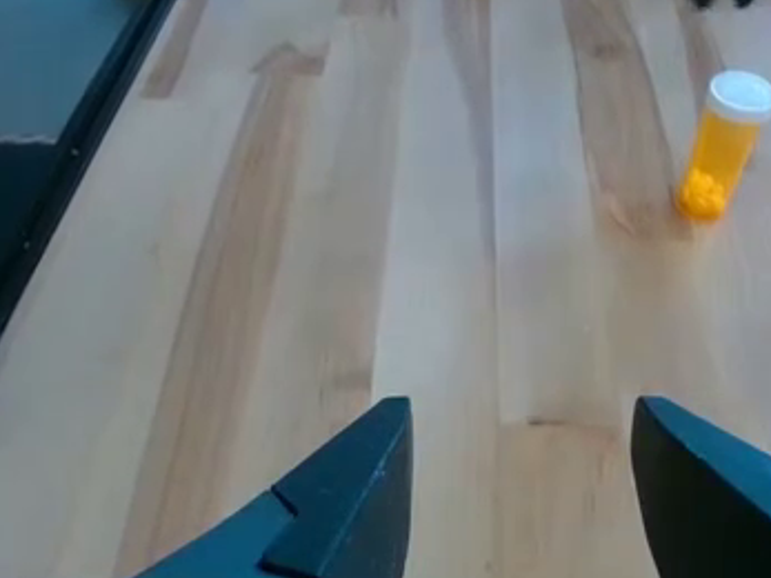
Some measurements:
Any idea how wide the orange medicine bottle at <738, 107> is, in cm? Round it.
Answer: 2 centimeters
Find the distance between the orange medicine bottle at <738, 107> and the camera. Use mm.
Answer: 275 millimeters
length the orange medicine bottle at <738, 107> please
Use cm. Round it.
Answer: 6 centimeters
